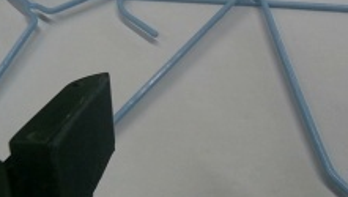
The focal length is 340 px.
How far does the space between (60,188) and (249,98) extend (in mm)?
141

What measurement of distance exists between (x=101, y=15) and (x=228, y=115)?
0.397 ft

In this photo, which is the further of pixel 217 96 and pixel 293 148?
pixel 217 96

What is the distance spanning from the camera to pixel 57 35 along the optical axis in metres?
0.240

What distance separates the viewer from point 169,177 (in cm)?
17.5

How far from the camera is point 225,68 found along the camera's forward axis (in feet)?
0.675

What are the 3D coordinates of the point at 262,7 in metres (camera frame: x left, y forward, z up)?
(-0.060, 0.227, 0.063)

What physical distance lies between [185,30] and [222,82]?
0.049 meters

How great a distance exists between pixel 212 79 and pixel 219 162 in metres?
0.052

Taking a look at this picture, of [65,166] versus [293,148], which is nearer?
[65,166]

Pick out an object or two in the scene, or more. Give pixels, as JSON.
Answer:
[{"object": "crossed wires", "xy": [255, 0]}]

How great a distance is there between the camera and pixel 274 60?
0.203 metres

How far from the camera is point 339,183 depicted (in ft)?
0.521

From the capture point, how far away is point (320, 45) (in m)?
0.205

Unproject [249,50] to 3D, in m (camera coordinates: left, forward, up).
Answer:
(-0.048, 0.210, 0.030)

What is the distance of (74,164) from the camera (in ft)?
0.245

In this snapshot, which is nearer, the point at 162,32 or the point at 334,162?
the point at 334,162

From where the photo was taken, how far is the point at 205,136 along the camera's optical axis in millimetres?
184
